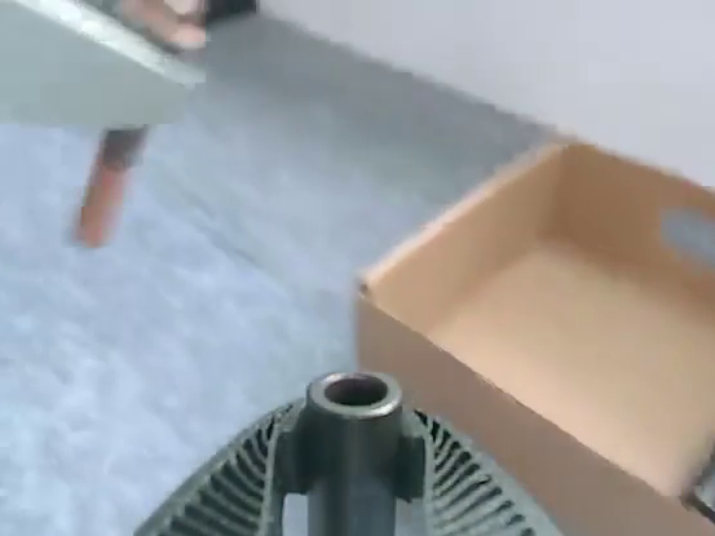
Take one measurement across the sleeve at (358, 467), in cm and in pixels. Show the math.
Physical size ≈ 1.9 cm
Endpoints: (294, 466), (398, 468)
Apparent size = √((398 − 294)² + (468 − 466)²) = 104 px
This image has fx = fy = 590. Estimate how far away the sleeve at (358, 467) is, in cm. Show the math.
Distance = focal length × physical size / apparent size = 590 × 1.9 / 104 = 10.8 cm
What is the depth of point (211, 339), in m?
0.321
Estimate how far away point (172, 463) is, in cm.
25.8
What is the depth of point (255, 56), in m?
0.666
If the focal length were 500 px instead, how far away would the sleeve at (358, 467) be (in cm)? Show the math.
Distance = focal length × physical size / apparent size = 500 × 1.9 / 104 = 9.1 cm
